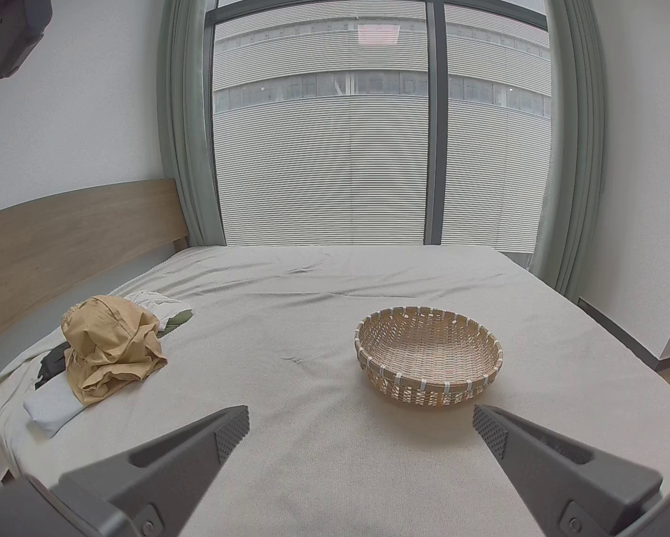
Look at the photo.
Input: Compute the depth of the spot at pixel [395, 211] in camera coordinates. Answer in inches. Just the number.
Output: 57.6
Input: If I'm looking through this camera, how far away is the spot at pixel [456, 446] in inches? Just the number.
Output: 10.4
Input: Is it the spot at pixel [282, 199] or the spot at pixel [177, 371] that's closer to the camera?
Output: spot at pixel [177, 371]
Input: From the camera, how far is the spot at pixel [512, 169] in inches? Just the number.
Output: 46.0
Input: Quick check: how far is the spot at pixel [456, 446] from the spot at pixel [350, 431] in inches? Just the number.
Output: 6.3
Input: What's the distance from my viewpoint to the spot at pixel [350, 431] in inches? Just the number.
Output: 12.6
